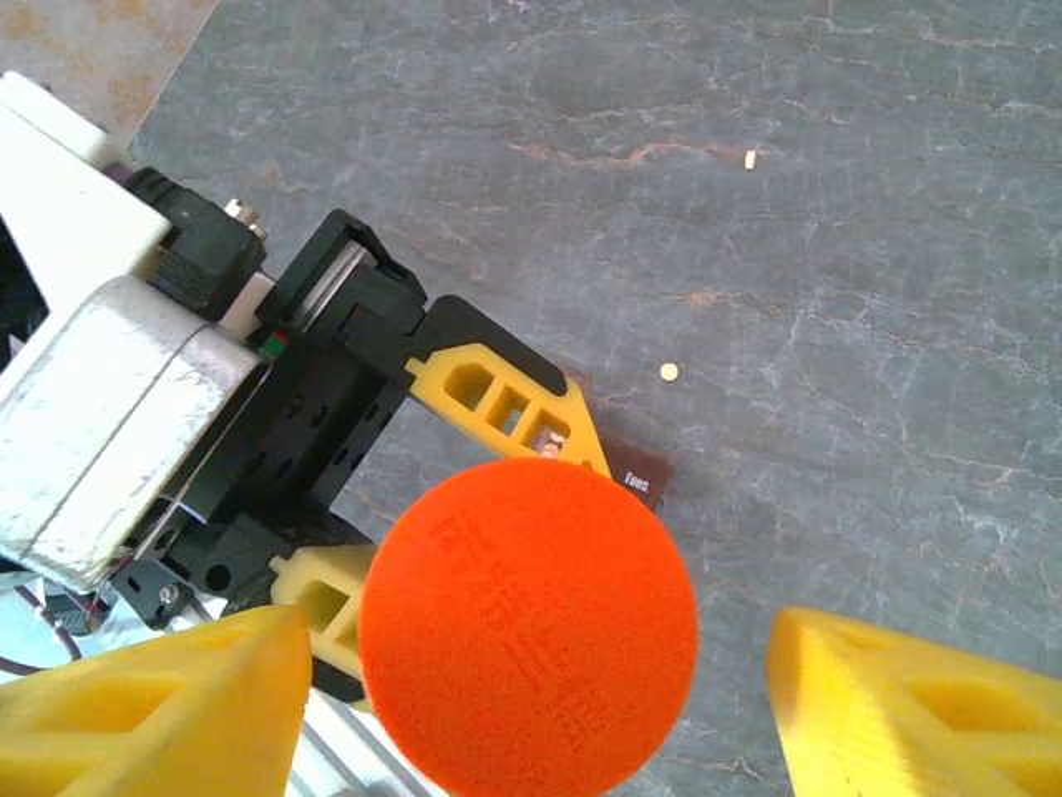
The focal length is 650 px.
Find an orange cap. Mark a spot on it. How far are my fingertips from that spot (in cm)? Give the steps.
Where the fingertips would meet: at (540, 637), depth ≈ 9.3 cm
Orange cap: at (528, 621), depth ≈ 9.0 cm
Forward = object depth - fingertip depth = 9.0 - 9.3 = -0.3 cm
Right of the fingertips ≈ -0.2 cm
Down from the fingertips ≈ -0.4 cm
Straight-line distance = √(forward² + right² + down²) = √((-0.3)² + (-0.2)² + (-0.4)²) = 0.5 cm
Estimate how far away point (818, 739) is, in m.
0.078
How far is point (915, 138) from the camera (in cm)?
39.4
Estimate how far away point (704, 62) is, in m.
0.444
